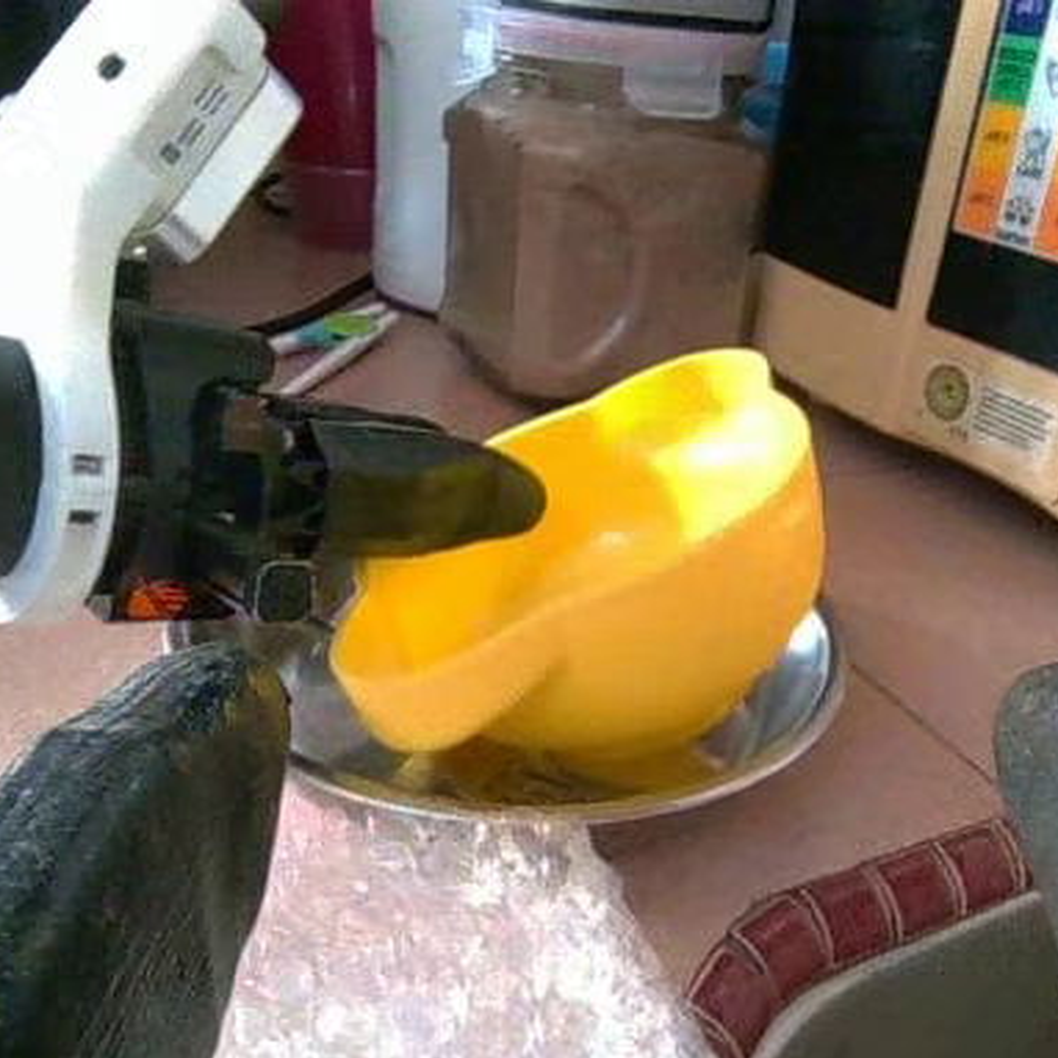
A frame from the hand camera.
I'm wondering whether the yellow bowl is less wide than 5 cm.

No.

